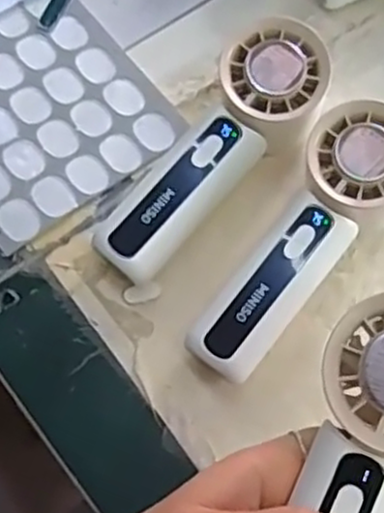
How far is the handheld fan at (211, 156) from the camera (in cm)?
38.8
